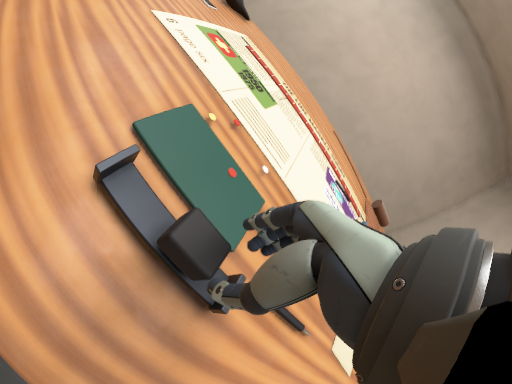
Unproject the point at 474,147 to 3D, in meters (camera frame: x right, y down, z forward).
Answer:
(3.025, -0.616, 1.579)

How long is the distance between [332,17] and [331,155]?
2087 millimetres

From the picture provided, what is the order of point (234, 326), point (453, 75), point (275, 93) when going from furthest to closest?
point (453, 75) → point (275, 93) → point (234, 326)

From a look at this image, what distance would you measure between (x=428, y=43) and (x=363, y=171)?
6.561 ft

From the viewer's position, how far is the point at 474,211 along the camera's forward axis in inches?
66.23

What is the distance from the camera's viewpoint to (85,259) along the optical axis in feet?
0.44

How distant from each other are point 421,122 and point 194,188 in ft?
9.29

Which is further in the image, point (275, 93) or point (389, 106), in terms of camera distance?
point (389, 106)

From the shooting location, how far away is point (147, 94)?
0.855 feet

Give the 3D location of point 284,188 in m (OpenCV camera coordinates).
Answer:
(0.065, -0.008, 0.459)

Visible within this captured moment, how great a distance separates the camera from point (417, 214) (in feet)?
8.01

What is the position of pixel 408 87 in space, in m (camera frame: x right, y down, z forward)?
(1.837, -1.259, 1.730)

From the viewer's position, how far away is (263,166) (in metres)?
0.40

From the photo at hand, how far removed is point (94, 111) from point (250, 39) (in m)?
0.97

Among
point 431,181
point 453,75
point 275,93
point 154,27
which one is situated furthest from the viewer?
point 431,181

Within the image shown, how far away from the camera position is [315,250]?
7.8 centimetres

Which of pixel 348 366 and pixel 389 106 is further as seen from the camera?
pixel 389 106

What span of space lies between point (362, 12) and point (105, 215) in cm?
285.9

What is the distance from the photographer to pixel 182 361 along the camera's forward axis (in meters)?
0.16

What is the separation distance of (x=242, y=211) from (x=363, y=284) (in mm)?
262

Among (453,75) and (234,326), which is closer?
(234,326)

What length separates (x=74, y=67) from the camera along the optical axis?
0.545 ft

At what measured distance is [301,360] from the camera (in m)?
0.28
